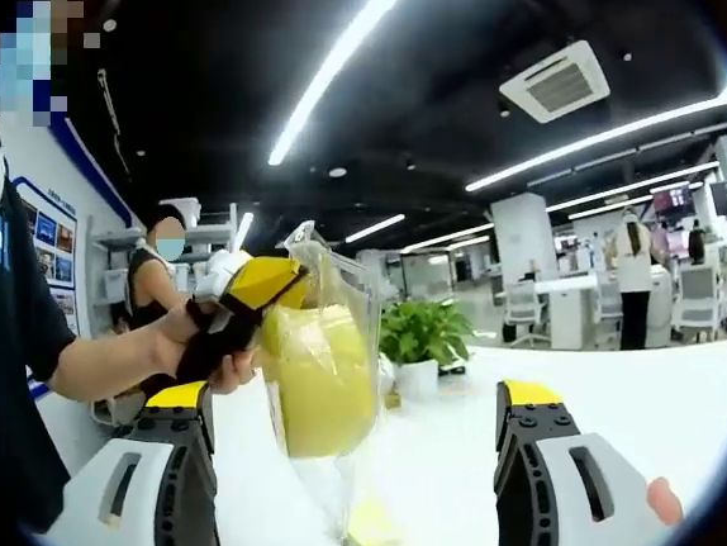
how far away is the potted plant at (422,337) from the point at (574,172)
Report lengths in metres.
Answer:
5.226 m
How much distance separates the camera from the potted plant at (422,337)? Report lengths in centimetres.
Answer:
74.8 cm
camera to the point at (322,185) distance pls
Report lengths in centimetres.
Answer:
390.7 cm
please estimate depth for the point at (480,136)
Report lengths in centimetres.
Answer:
283.5 cm
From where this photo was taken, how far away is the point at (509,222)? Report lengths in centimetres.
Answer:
483.3 cm
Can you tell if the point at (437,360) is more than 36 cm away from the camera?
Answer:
Yes
